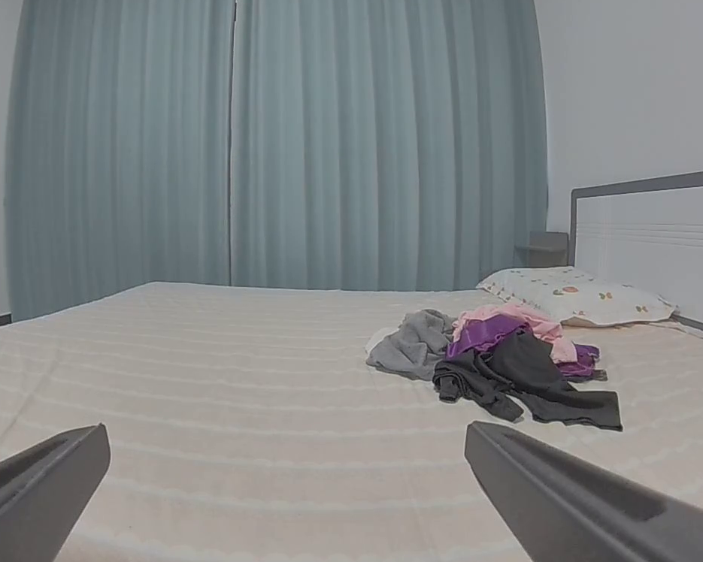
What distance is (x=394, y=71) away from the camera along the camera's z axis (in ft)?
6.13

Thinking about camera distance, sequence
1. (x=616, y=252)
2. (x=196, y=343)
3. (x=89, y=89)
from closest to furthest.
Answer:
(x=196, y=343) < (x=616, y=252) < (x=89, y=89)

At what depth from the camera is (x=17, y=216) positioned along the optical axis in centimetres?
194.8

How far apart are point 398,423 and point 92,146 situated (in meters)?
2.29

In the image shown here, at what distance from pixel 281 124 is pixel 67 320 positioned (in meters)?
1.42

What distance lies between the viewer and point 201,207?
195.7cm

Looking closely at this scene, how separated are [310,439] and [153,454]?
0.688 ft

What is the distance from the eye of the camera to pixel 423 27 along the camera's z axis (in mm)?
1834

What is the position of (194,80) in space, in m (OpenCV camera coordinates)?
(-0.842, -1.104, 1.848)

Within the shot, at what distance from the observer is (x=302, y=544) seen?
0.34m

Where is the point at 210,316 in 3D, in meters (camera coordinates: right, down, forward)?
(-0.432, 0.115, 1.149)

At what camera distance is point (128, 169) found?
1917 mm

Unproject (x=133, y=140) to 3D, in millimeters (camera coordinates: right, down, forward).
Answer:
(-1223, -789, 1893)

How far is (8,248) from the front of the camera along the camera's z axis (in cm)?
198.1

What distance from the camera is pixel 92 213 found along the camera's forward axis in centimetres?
195.4

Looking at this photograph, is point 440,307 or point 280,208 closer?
point 440,307

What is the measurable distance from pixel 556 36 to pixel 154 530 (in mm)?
2329

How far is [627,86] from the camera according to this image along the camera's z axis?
1.22 meters

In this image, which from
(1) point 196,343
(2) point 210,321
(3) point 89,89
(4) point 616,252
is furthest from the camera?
(3) point 89,89

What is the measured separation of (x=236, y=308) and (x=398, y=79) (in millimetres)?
1438

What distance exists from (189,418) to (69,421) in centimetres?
18.0

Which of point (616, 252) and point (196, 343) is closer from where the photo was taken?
point (196, 343)

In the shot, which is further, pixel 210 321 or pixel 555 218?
pixel 555 218
